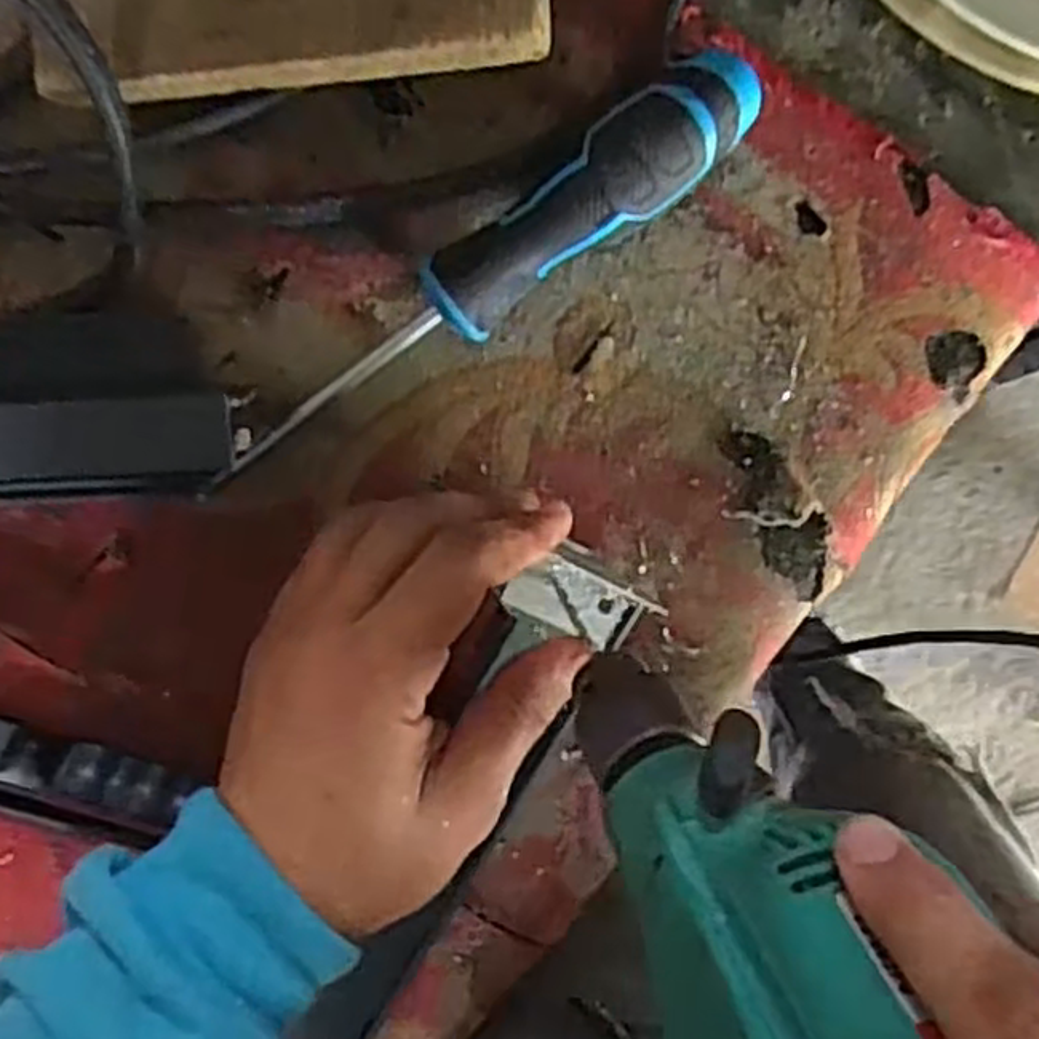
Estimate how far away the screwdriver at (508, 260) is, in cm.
33.5
